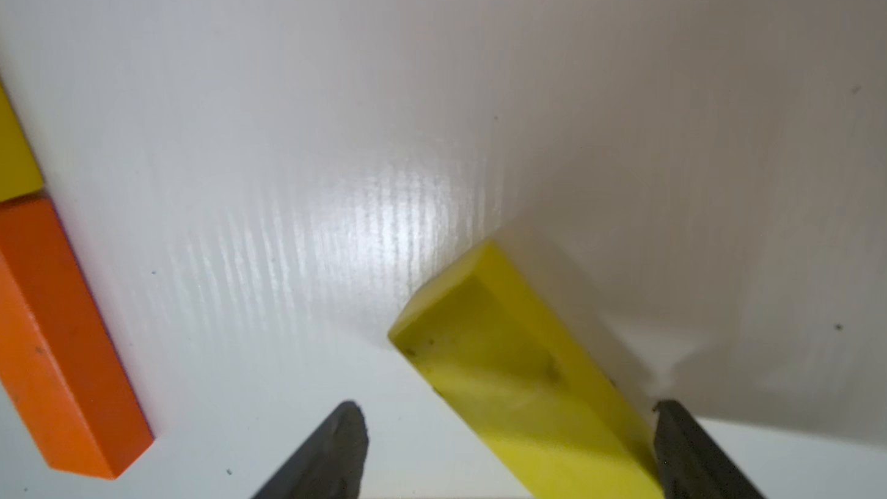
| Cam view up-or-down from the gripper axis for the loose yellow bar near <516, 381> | up |
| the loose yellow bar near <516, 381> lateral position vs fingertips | 0.2 centimetres to the right |
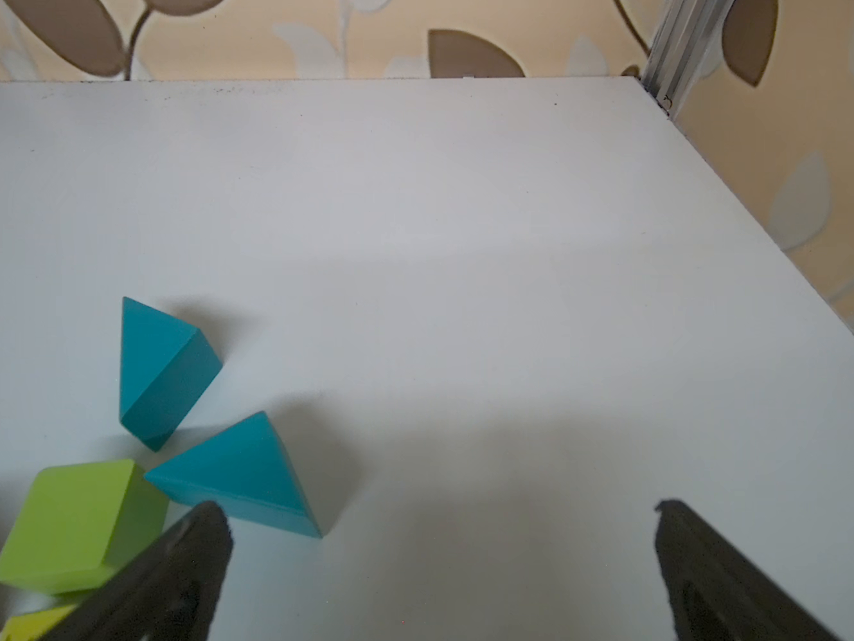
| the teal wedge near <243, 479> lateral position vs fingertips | 6.8 centimetres to the left |
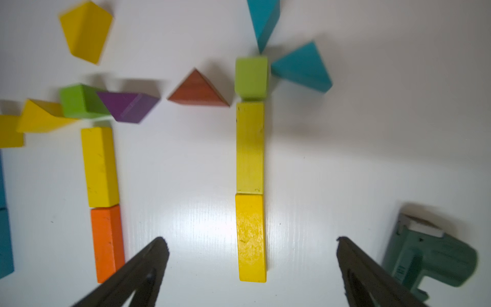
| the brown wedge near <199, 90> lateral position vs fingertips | 5.2 centimetres to the left |
